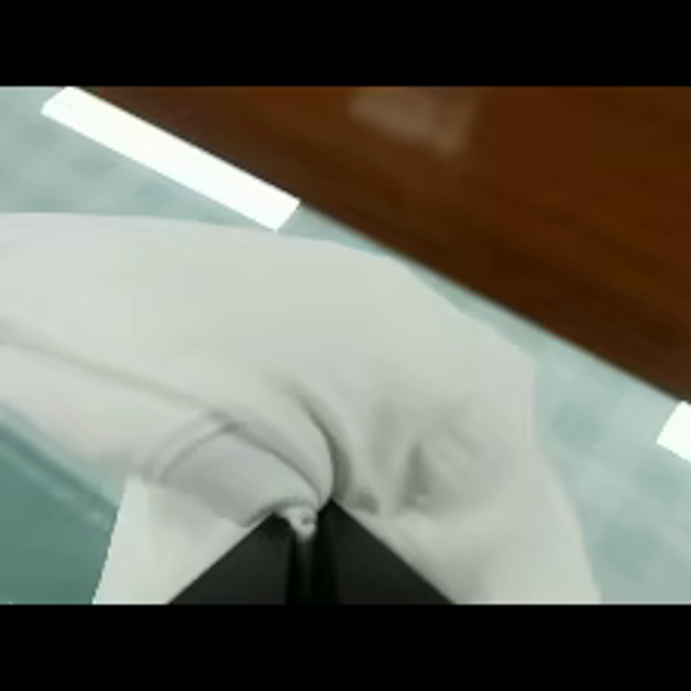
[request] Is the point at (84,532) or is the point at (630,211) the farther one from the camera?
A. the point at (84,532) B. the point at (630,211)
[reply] B
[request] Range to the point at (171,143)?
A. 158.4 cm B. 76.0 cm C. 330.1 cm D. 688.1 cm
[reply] B
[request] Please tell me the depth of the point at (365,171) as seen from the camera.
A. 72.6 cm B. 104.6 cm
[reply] A
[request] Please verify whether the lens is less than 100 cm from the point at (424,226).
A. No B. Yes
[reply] B
